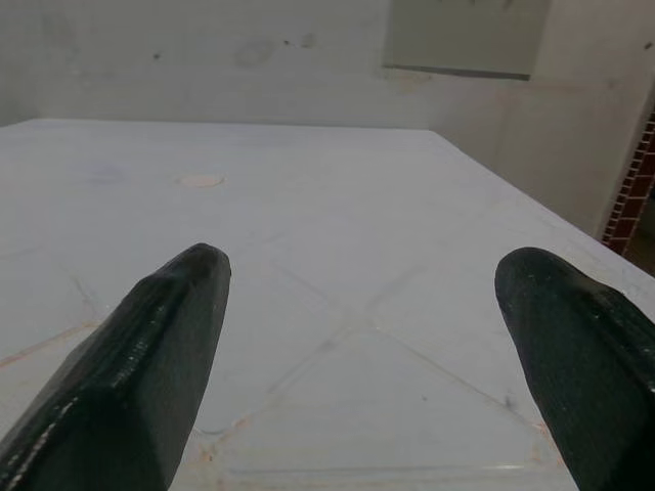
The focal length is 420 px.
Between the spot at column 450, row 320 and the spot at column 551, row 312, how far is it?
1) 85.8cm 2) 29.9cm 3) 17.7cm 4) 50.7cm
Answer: 3
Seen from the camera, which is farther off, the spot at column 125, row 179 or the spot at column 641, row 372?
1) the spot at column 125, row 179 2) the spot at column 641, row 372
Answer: 1
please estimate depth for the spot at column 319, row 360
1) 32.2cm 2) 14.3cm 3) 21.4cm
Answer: 3
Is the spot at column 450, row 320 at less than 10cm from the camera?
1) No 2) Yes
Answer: 1
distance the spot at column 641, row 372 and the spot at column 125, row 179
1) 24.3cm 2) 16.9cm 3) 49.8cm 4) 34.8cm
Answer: 3
